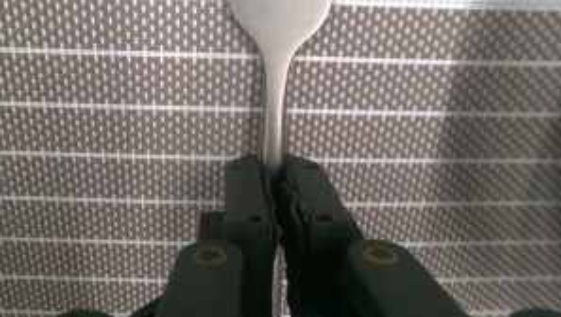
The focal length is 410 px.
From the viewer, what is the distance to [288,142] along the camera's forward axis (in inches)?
3.79

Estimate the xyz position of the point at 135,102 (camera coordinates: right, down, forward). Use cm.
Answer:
(-3.6, -1.4, 9.7)

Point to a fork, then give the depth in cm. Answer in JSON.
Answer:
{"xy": [278, 80], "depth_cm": 8.9}

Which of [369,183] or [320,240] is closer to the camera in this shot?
[320,240]

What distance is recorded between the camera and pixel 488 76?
4.26 inches

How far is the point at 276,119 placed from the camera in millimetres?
97

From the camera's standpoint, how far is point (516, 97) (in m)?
0.111

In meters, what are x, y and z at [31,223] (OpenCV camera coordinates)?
(-0.069, 0.018, 0.105)

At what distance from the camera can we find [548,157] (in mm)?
119

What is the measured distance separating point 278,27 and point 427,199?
68mm

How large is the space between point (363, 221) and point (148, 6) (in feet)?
0.259

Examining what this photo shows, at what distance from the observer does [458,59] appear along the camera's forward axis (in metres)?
0.105

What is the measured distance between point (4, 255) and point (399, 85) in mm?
117

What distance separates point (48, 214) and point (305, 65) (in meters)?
0.079

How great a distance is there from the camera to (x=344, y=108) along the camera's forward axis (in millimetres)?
105

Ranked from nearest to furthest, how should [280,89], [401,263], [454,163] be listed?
[401,263], [280,89], [454,163]

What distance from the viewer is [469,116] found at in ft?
0.365

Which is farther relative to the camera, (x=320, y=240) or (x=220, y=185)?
(x=220, y=185)
